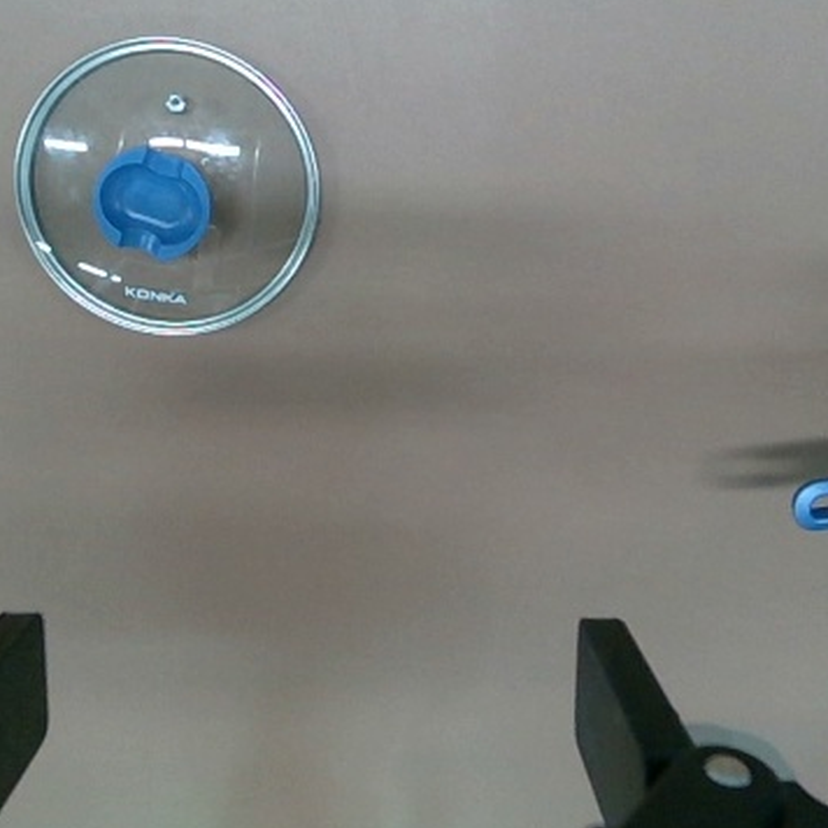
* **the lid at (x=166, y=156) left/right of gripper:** left
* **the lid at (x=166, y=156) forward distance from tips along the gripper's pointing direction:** 12.4 in
